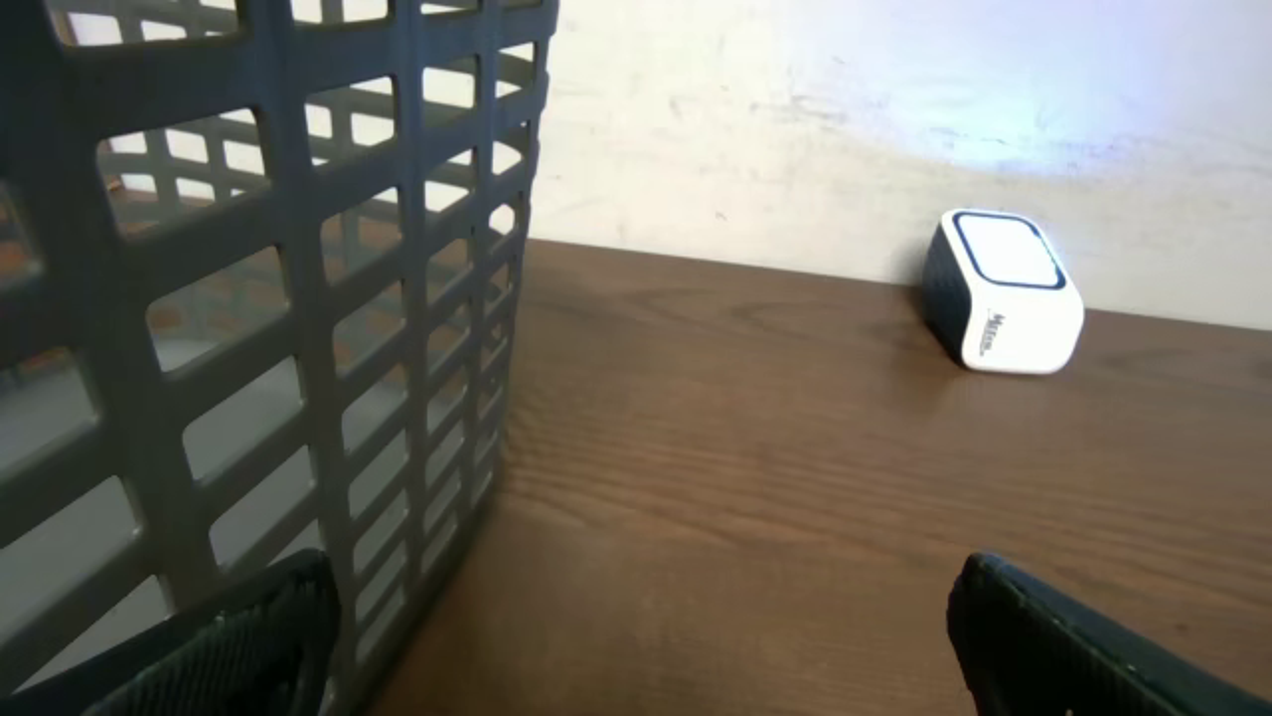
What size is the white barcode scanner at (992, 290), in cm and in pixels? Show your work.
Physical span ≈ 11.6 cm
Edge pixels: (922, 286), (1080, 297)
Span in the image = √((1080 - 922)² + (297 - 286)²) = 158 px
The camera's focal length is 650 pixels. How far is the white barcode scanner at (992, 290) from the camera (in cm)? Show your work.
Distance from the camera = focal length · physical span / span in the image = 650 · 11.6 / 158 = 47.7 cm
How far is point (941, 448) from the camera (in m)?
0.41
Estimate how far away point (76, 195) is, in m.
0.08
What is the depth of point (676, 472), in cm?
36.2
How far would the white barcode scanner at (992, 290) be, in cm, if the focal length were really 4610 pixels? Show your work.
Distance from the camera = focal length · physical span / span in the image = 4610 · 11.6 / 158 = 338.5 cm
